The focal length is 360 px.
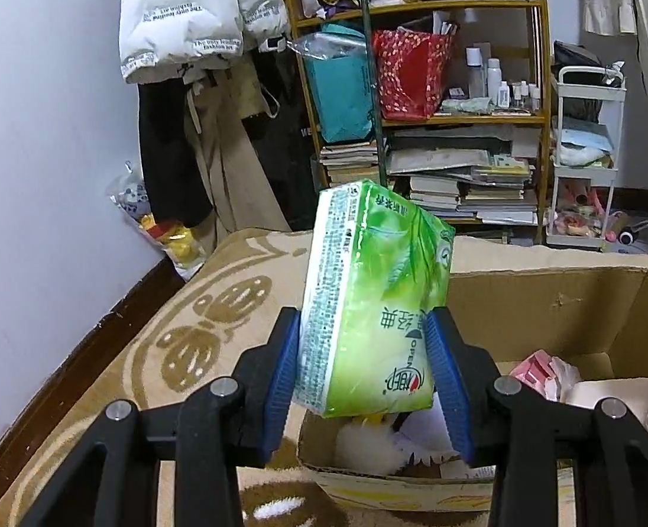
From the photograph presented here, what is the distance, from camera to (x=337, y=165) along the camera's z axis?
41.25 inches

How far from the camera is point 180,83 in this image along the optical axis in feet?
2.807

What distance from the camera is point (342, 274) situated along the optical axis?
0.105 metres

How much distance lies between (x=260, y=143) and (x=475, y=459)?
1.138m

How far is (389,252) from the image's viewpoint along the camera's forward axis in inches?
4.32

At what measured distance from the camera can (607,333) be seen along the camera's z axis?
0.803ft

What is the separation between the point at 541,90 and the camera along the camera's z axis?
30.43 inches

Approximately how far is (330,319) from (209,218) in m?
1.074

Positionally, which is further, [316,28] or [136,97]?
[136,97]

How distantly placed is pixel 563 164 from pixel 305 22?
2.659ft

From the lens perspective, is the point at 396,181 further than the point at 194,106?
Yes

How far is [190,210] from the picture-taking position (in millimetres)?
1042

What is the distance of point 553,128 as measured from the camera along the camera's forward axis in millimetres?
785

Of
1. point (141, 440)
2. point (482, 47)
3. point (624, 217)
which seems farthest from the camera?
point (624, 217)

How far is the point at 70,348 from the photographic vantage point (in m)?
0.947

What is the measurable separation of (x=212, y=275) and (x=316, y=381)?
0.472 metres

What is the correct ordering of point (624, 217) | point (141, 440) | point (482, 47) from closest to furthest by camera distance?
point (141, 440), point (482, 47), point (624, 217)

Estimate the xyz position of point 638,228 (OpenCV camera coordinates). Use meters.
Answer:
(1.038, -0.084, 0.873)

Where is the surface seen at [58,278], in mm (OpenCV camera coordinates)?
(-811, 72, 895)

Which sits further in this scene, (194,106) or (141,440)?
(194,106)

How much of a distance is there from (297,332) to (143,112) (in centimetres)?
101.4

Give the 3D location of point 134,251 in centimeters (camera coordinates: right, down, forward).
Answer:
(-65.5, -2.7, 113.8)

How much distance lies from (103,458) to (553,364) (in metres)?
0.292
